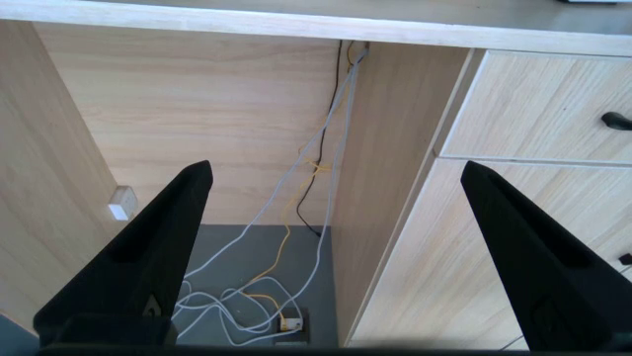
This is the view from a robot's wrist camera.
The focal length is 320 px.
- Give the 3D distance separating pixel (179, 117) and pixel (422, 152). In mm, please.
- Approximately 763 mm.
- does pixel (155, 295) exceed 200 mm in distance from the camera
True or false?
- False.
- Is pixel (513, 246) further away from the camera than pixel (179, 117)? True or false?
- False.
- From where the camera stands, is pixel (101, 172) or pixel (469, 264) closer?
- Pixel (469, 264).
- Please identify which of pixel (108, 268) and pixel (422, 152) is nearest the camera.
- Pixel (108, 268).
